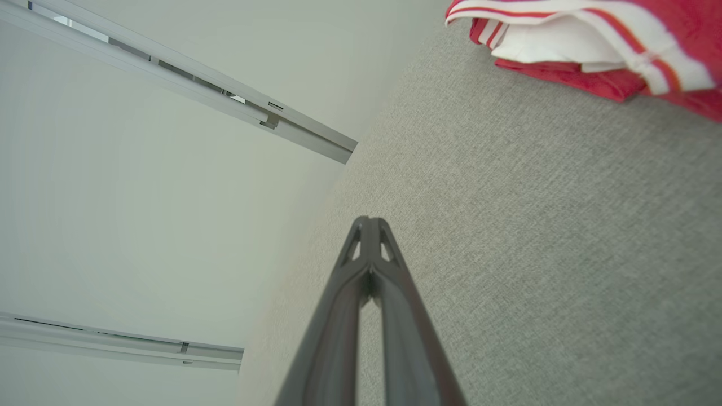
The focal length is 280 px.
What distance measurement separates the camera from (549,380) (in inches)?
4.66

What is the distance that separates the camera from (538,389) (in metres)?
0.120

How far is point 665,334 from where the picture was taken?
92 millimetres

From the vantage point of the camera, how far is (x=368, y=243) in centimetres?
8.7
